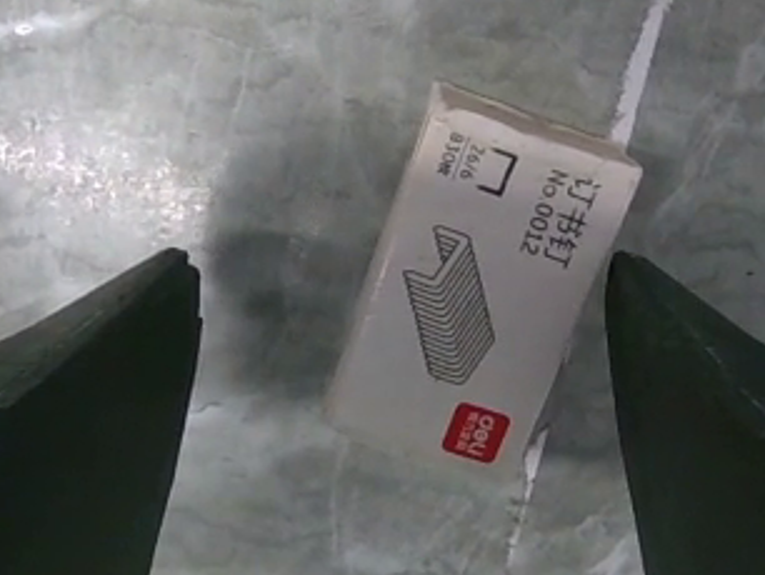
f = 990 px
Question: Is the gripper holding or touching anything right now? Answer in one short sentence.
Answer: The gripper doesn't appear to be holding anything, as its jaws are open on either side of the item between them.

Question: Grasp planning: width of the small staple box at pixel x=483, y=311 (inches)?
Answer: About 1.2 in.

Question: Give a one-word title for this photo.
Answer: Staples

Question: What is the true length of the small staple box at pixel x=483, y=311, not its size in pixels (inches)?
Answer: About 2.1 in.

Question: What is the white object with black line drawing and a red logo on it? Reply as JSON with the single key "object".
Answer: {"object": "box of staples"}

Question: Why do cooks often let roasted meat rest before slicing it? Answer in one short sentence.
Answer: Resting helps the meat keep more of its juices when it is cut.

